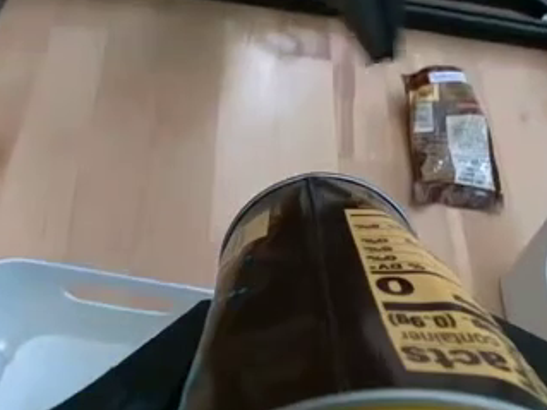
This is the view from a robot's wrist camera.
1. Give a pixel on a brown packet, and its distance along the optical axis in centimeters.
(450, 131), 44.9 centimetres
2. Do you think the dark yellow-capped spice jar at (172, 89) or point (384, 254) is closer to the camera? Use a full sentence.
This image doesn't seem to have a dark yellow-capped spice jar in it.
3. Camera-to-point (168, 313) range? Tell me briefly.
Point (168, 313) appears at a camera distance of 28.7 centimetres.
